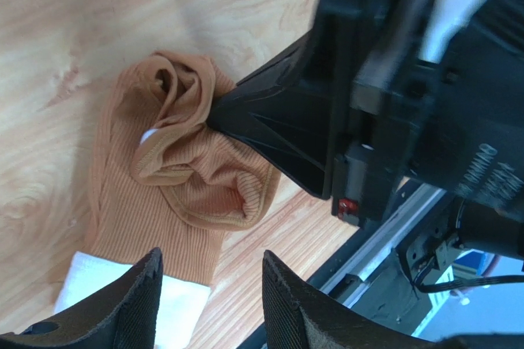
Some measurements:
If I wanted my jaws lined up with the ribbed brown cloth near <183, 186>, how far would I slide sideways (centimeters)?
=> 1.6 cm to the left.
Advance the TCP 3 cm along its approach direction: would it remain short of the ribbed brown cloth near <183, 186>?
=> Yes.
